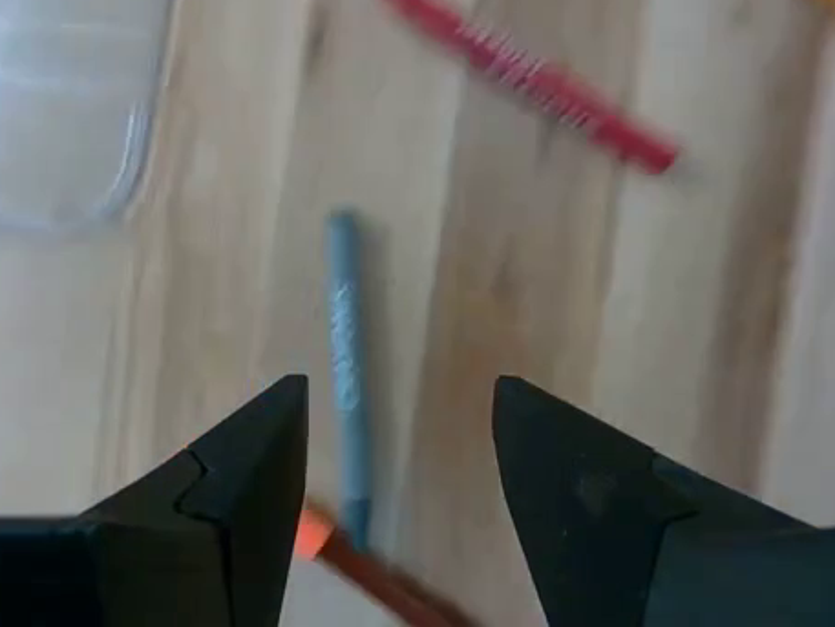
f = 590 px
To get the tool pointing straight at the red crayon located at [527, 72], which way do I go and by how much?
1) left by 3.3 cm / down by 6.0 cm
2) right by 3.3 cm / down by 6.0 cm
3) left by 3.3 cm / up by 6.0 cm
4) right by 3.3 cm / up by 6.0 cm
4
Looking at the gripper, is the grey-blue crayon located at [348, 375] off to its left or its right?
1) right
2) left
2
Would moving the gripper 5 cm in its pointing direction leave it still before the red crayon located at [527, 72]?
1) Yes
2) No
1
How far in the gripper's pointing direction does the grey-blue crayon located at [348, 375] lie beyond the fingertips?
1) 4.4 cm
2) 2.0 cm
1
